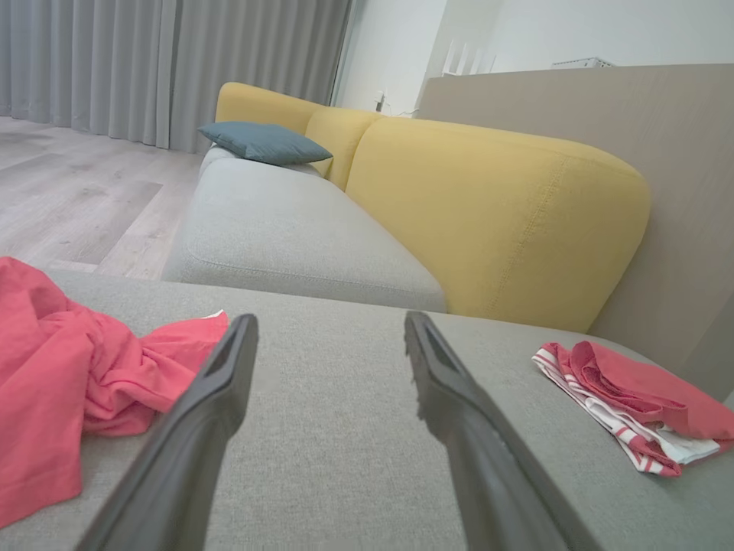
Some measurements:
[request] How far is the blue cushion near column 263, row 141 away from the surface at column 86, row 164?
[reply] Approximately 1.36 m.
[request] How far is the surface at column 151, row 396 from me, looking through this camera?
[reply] Approximately 0.22 m.
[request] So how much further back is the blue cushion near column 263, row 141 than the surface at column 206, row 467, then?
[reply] Approximately 1.57 m.
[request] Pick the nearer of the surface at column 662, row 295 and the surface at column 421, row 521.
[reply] The surface at column 421, row 521.
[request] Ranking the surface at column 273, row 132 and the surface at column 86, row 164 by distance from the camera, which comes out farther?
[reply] The surface at column 86, row 164.
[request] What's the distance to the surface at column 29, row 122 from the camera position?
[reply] Approximately 2.76 m.
